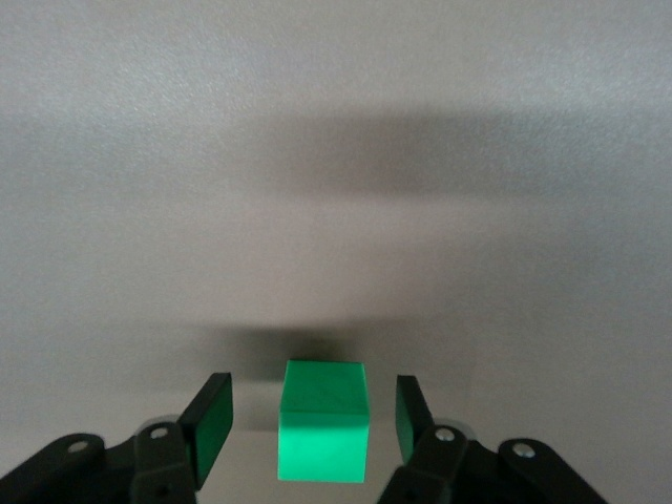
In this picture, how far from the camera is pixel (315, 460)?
~14.8 centimetres
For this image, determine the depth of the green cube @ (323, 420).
~14.5 centimetres
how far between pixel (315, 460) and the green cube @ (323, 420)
~1.7 centimetres
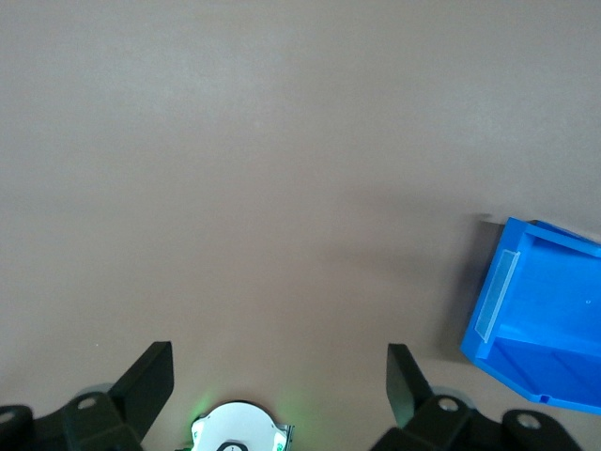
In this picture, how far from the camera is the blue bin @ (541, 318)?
~63.8 centimetres
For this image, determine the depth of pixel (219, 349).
~67.5 centimetres
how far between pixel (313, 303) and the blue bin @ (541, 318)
~40.5 centimetres
